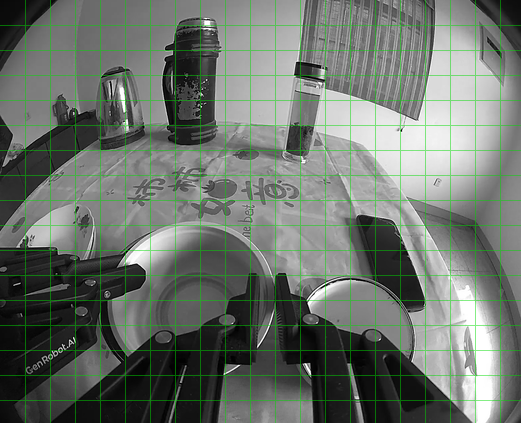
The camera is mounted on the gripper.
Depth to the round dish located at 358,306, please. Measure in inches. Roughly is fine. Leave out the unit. 6
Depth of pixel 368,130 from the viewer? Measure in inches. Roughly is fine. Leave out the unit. 60
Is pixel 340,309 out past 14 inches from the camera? No.
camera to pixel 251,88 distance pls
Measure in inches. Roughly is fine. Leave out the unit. 57
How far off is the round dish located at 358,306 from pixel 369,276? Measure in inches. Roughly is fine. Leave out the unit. 3
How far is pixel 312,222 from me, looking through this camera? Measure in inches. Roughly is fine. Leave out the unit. 11
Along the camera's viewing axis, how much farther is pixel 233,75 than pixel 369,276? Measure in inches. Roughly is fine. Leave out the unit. 47
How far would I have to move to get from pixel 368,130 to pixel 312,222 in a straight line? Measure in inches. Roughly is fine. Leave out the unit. 67
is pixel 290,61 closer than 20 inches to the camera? No.
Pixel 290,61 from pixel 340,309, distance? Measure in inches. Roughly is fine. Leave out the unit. 67
